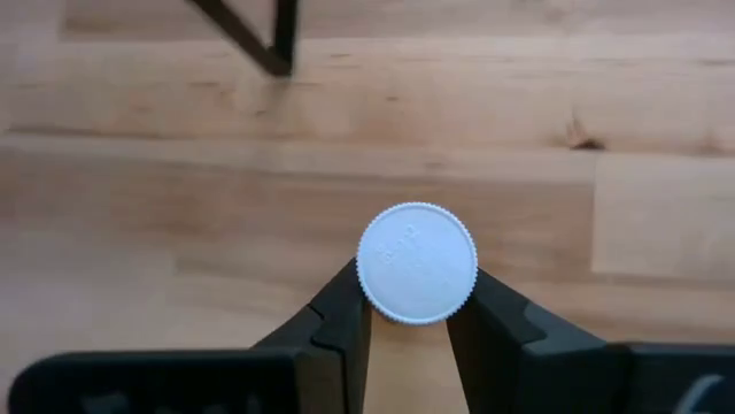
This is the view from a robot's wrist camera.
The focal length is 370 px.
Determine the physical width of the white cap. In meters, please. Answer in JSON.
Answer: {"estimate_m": 0.025}
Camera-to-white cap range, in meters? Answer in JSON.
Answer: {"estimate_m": 0.079}
